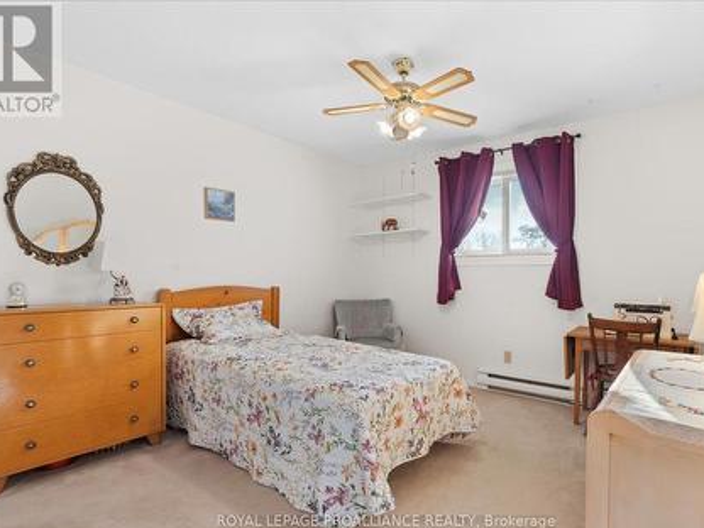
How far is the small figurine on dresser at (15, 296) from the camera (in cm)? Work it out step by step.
Edges: (16, 282), (16, 308)
Real size ≈ 15.7 cm
Apparent size = 308 - 282 = 26 px
Focal length ≈ 410 px
Distance = focal length · real size / apparent size = 410 · 15.7 / 26 = 247.6 cm
